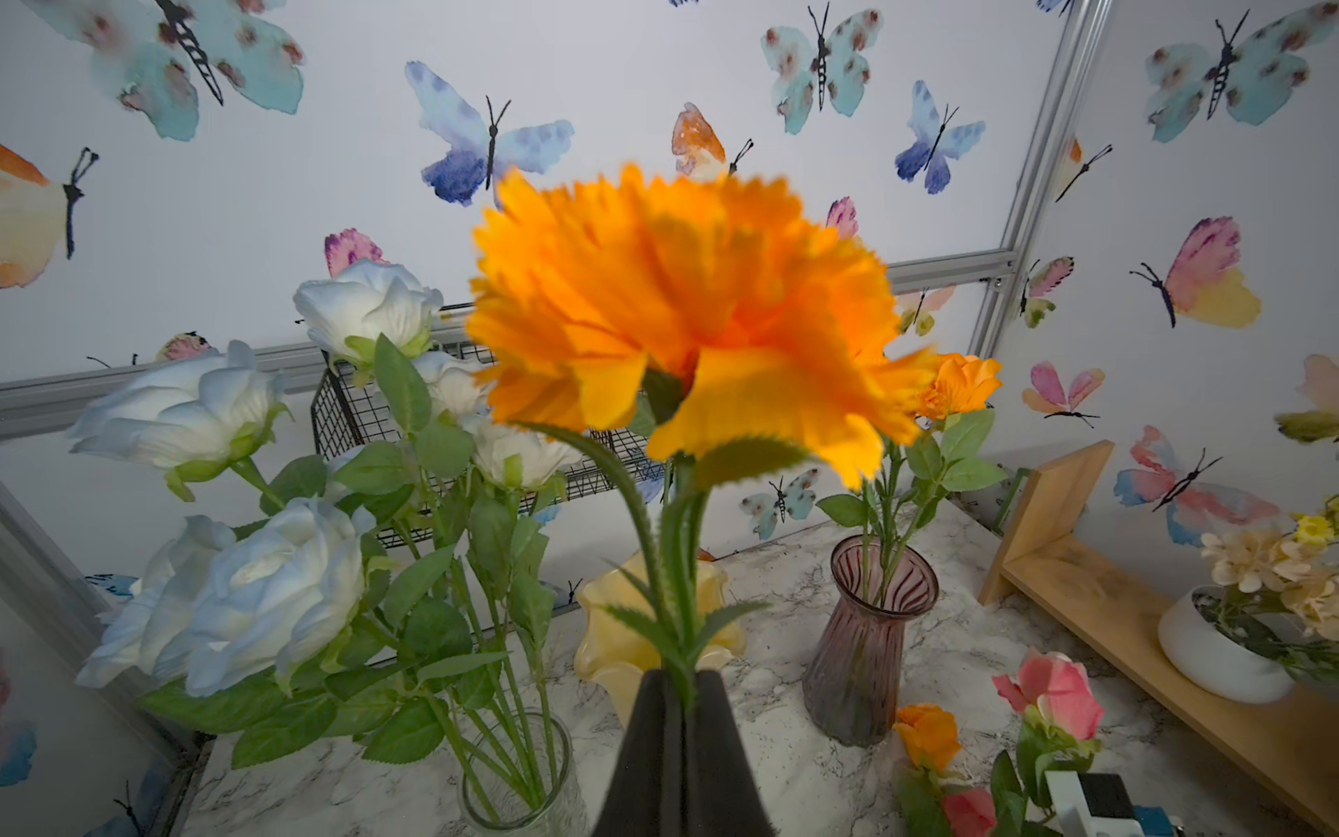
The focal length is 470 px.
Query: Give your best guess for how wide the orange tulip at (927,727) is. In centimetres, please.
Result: I'd say 6.1 centimetres.
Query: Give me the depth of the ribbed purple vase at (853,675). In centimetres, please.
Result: The ribbed purple vase at (853,675) sits about 47.8 centimetres away.
